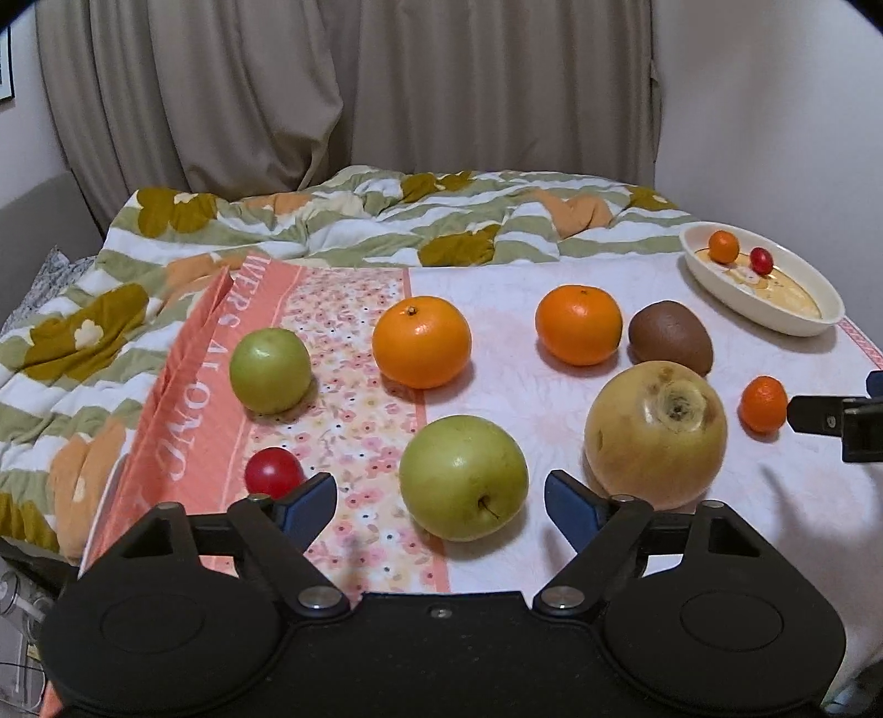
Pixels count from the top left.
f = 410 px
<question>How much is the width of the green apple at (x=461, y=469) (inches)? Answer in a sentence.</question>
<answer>The breadth of the green apple at (x=461, y=469) is about 2.0 inches.</answer>
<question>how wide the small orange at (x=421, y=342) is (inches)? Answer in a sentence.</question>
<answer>In reality, the small orange at (x=421, y=342) is 2.2 inches wide.</answer>
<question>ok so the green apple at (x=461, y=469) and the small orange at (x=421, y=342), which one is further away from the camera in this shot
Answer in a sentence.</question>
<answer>Looking at the green apple at (x=461, y=469) and the small orange at (x=421, y=342), the one further back is the small orange.</answer>
